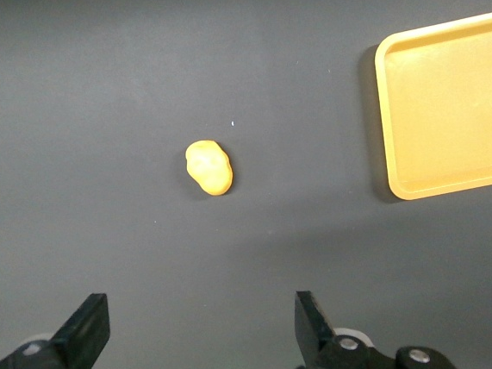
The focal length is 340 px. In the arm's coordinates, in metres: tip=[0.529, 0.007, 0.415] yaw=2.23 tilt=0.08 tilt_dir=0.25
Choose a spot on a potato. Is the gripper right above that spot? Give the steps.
Potato: pixel (210, 167)
Spot straight below the gripper: (224, 190)
Offset right in the picture ≈ -0.021 m
Offset up in the picture ≈ 0.039 m
Picture right, in the arm's axes = (cos(yaw), sin(yaw)) = (cos(2.23), sin(2.23)) = (-0.612, 0.790)
Picture up, in the arm's axes = (-sin(yaw), cos(yaw)) = (-0.790, -0.612)
Move = offset right · picture right + offset up · picture up = -0.021 · (-0.612, 0.790) + 0.039 · (-0.790, -0.612) = (-0.018, -0.040) m
Target = tip + move = (0.529, 0.007) + (-0.018, -0.040) = (0.511, -0.033) m
Length of the move = √((-0.018)² + (-0.040)²) = 0.044 m
Lined up (within 0.02 m)? 0.044 ≥ 0.02, so no
